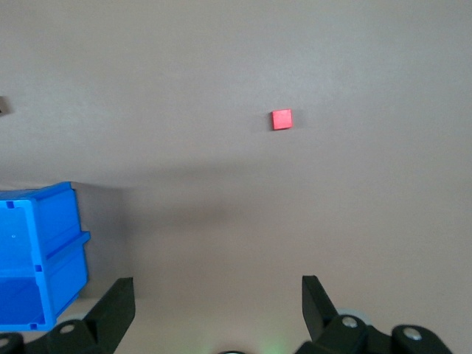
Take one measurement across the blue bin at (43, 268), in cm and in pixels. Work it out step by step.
Real size ≈ 25.7 cm
Edges: (44, 188), (44, 330)
Size in pixels = 330 - 188 = 142 px
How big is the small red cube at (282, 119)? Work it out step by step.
Real size ≈ 3.6 cm
Edges: (281, 109), (283, 128)
Size in pixels = √((283 - 281)² + (128 - 109)²) = 19 px
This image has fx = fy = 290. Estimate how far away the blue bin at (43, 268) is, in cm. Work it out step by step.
Depth = focal length × real size / size in pixels = 290 × 25.7 / 142 = 52.5 cm
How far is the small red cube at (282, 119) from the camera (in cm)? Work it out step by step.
Depth = focal length × real size / size in pixels = 290 × 3.6 / 19 = 54.9 cm
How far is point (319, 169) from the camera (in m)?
0.58
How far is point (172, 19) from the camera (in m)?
0.54
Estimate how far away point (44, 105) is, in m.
0.58
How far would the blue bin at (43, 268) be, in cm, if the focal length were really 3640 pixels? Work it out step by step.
Depth = focal length × real size / size in pixels = 3640 × 25.7 / 142 = 658.8 cm
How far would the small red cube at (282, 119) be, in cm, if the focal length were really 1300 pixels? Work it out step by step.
Depth = focal length × real size / size in pixels = 1300 × 3.6 / 19 = 246.3 cm
